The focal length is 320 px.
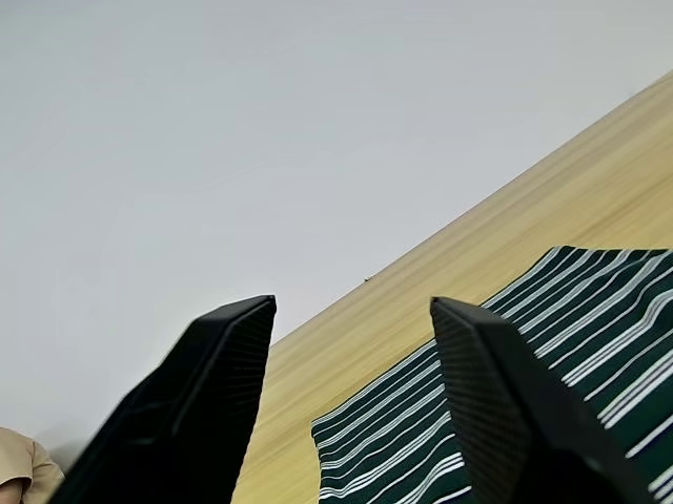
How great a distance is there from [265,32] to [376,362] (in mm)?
650

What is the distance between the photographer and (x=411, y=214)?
725 mm

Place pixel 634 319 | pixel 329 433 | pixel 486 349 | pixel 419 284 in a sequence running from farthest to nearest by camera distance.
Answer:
pixel 419 284 → pixel 329 433 → pixel 634 319 → pixel 486 349

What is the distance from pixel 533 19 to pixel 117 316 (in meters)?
1.108

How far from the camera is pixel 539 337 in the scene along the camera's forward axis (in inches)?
9.70

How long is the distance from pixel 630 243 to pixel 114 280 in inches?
35.42

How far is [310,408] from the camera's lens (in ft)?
1.242

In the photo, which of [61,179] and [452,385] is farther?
[61,179]

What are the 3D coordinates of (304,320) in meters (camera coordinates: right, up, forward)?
(-0.093, -0.118, 0.756)

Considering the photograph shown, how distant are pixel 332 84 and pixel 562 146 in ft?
1.707

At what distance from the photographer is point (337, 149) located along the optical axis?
2.256 feet

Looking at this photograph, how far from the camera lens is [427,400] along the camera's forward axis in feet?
0.890

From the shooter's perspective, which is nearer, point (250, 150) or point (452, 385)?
point (452, 385)

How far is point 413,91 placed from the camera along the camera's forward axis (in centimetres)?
66.4

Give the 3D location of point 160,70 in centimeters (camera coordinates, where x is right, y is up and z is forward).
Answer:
(-36.4, 39.9, 63.1)

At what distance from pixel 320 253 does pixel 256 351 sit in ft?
2.146

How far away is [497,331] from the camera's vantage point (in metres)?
0.069

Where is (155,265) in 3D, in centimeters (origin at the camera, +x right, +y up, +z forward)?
(-42.9, 1.5, 72.5)

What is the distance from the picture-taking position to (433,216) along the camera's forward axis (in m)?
0.729

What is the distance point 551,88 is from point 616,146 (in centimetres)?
22.8

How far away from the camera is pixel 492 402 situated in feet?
0.200

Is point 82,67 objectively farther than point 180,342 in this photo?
Yes

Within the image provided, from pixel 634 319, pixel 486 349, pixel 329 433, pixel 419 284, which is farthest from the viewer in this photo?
pixel 419 284
